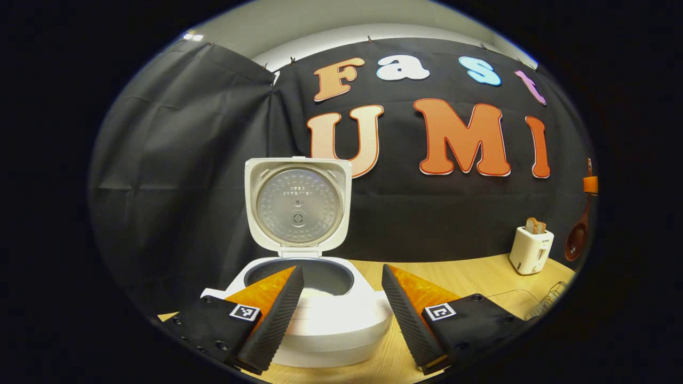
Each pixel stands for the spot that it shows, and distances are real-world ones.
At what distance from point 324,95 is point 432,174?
643 mm

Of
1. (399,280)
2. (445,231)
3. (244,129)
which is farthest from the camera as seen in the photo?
(244,129)

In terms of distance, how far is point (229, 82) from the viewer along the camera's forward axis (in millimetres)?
613

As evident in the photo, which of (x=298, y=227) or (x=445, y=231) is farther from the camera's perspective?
(x=445, y=231)

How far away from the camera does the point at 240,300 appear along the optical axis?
7.6cm

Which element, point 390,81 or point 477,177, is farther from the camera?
point 390,81

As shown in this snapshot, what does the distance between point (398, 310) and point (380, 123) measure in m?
0.627

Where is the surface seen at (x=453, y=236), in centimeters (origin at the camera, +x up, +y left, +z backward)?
(-18.3, -43.7, -53.6)

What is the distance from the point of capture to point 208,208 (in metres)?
0.552

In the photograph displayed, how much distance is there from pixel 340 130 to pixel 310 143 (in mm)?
180

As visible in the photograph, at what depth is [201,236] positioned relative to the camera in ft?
1.650

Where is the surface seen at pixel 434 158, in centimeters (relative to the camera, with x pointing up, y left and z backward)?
(13.7, -30.9, -49.3)

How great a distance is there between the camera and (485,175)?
1.393ft

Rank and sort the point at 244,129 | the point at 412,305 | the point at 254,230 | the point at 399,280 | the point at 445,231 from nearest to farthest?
the point at 412,305, the point at 399,280, the point at 254,230, the point at 445,231, the point at 244,129

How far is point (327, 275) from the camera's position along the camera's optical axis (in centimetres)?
37.7

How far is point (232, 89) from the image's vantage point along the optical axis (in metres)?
0.643

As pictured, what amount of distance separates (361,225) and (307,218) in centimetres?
29.9

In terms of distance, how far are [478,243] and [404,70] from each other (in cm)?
89.7

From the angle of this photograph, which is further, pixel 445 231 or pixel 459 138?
pixel 445 231

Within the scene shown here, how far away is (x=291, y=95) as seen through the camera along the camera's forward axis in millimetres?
837

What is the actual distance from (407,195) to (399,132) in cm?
25.3

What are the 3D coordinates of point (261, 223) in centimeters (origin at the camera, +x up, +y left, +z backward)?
(-7.7, 18.9, -37.1)

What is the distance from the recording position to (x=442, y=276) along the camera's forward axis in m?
0.461
